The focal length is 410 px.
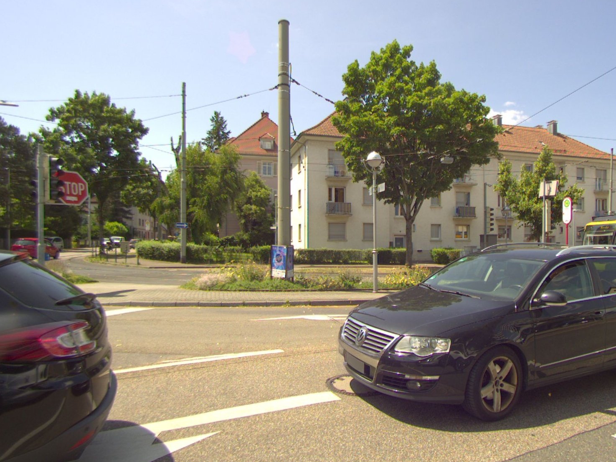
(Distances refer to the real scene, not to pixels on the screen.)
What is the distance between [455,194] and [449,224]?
8.98 ft

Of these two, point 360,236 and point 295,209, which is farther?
point 295,209

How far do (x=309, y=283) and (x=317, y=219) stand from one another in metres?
22.2

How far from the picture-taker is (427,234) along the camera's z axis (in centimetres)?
3587

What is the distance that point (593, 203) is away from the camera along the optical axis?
134 feet

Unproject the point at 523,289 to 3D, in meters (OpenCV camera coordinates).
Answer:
(2.04, 0.53, 3.72)

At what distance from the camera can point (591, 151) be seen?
40696 millimetres

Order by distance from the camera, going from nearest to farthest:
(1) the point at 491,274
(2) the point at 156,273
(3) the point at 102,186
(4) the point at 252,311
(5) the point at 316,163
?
(1) the point at 491,274
(4) the point at 252,311
(2) the point at 156,273
(5) the point at 316,163
(3) the point at 102,186

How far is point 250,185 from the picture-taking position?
4533 centimetres

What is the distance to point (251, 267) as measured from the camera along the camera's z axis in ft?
40.2

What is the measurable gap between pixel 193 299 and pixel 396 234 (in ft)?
94.0

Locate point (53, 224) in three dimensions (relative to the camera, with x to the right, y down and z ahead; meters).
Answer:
(-36.20, -0.85, 62.34)

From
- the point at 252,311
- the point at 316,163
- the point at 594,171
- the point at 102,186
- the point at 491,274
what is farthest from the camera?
the point at 594,171

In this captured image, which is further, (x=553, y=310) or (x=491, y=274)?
(x=491, y=274)

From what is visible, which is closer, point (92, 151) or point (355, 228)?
point (355, 228)

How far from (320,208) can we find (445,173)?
36.8 ft

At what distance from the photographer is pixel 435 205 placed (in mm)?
36132

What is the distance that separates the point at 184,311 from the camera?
27.9 feet

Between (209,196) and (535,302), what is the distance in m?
27.8

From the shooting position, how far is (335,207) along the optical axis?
3329cm

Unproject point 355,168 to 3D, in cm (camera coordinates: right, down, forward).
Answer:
(258, -322, 2215)

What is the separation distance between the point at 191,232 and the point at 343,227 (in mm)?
13138

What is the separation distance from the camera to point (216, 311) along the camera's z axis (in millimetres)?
8530
